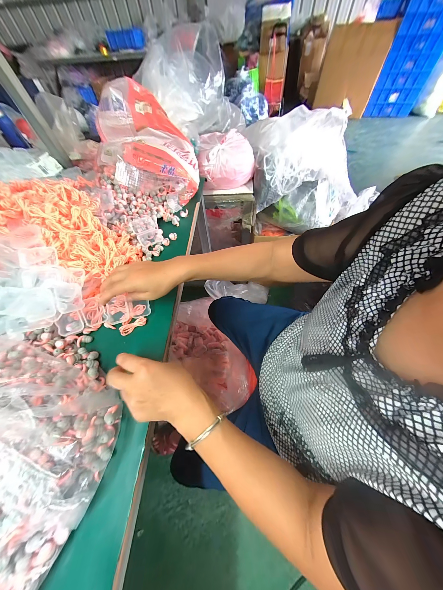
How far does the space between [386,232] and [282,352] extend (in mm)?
253

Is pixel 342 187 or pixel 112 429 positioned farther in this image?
pixel 342 187

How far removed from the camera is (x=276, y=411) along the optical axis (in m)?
0.338

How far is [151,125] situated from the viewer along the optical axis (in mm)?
532

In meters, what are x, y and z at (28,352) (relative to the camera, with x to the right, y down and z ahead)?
(-0.302, 0.090, 0.295)

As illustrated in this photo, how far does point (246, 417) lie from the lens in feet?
1.435

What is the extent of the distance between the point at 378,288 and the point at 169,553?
42.50 inches

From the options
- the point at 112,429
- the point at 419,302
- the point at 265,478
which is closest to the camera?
the point at 419,302

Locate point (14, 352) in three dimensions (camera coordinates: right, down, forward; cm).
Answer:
(-31.4, 8.7, 28.6)

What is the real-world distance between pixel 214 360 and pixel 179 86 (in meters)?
1.070

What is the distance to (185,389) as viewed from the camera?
0.241 meters

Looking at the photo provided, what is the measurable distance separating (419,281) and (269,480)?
0.835 ft

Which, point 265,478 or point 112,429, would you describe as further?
point 112,429

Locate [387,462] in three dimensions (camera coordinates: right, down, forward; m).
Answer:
(0.145, 0.146, 0.164)

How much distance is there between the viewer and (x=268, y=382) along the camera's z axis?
0.373m

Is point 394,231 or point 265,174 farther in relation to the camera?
point 265,174

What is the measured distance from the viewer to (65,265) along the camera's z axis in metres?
0.365

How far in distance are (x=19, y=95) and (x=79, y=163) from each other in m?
0.186

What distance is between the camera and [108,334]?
35.6cm

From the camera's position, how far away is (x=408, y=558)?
128 millimetres

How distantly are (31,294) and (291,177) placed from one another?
834 millimetres

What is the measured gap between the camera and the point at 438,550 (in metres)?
0.115

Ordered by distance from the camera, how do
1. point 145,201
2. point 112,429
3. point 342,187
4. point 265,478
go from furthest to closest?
point 342,187
point 145,201
point 112,429
point 265,478
